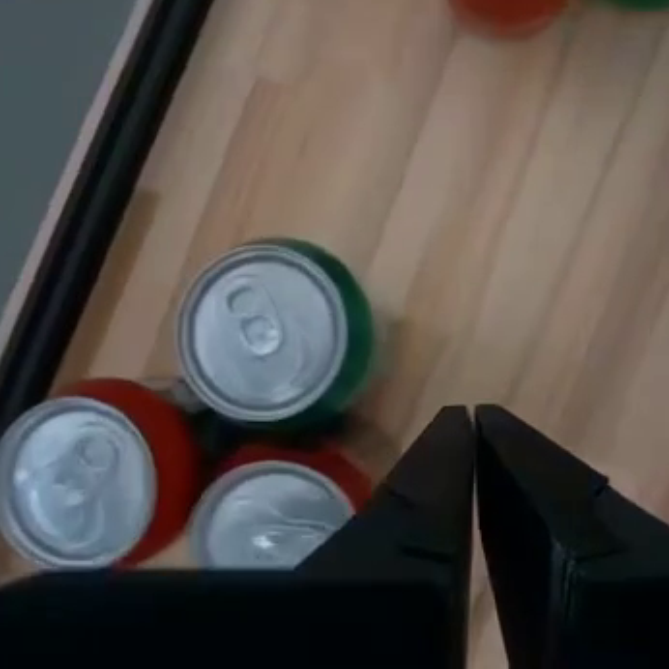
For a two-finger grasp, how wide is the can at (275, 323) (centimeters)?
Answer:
My estimate is 6.2 cm.
